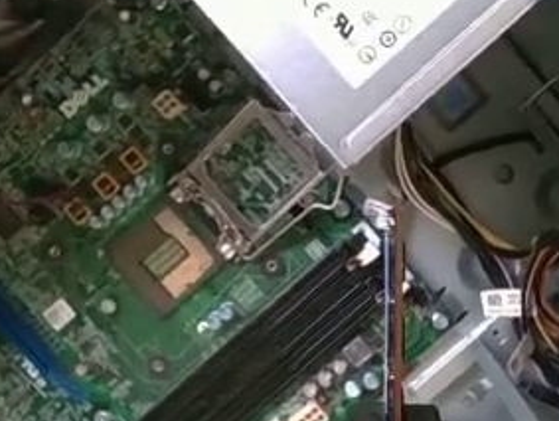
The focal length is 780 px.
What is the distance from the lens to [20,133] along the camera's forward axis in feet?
1.27

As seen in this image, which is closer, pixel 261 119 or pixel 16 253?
pixel 261 119

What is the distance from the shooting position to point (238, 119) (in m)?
0.36

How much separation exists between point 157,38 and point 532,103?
183 millimetres

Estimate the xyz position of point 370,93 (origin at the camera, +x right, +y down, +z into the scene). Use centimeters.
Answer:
(2.7, -3.4, 23.0)

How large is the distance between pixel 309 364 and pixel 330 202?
0.08m

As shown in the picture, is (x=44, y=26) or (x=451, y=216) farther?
(x=451, y=216)

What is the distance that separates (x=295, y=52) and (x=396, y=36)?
0.098 ft

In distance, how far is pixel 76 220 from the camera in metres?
0.38

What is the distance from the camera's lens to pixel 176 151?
380 millimetres

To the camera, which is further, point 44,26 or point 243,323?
point 243,323

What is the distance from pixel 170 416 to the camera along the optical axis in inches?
15.09

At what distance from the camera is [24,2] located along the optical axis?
0.29 metres

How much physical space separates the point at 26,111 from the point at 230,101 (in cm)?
9.8

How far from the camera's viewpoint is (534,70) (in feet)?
1.22

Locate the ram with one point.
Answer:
(390, 348)

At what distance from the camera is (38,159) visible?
38.6 centimetres

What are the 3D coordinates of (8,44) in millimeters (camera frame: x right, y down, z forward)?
(-103, -63, 307)
